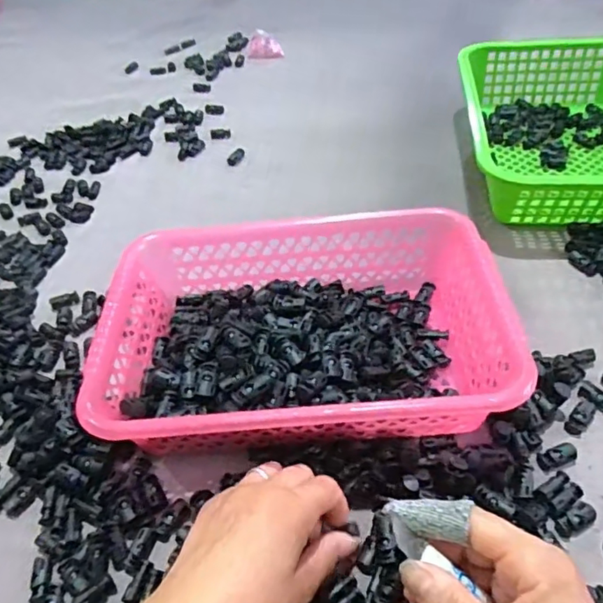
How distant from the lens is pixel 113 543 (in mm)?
377

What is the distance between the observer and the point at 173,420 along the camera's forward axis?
1.205ft

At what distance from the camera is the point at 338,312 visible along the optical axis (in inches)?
19.18

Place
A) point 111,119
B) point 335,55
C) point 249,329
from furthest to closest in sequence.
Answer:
point 335,55, point 111,119, point 249,329

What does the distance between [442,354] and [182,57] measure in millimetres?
788

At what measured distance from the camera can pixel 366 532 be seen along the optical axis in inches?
14.80

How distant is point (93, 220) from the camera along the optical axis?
0.681 meters

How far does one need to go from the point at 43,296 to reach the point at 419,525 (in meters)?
0.451

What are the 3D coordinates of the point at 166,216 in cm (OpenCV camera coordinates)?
(-16.3, -10.3, 66.9)

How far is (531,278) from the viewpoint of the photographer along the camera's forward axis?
536 millimetres

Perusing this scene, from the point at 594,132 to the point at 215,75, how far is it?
0.568 metres

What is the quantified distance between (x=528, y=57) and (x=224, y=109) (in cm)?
41.8

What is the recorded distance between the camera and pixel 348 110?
791mm

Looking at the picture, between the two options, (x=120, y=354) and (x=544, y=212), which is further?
(x=544, y=212)

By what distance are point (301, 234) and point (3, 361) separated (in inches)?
11.43

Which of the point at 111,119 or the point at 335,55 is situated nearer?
the point at 111,119

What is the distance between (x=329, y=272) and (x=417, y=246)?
8.4 centimetres

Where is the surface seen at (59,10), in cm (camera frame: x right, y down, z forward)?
(-49.8, -60.1, 113.9)

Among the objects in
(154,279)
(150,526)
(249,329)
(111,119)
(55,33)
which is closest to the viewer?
(150,526)

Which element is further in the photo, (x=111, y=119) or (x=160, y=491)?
(x=111, y=119)

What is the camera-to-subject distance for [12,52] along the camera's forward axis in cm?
105.5

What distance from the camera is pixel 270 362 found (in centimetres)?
41.2

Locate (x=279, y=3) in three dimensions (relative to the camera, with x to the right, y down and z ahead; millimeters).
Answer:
(-44, -599, 1112)
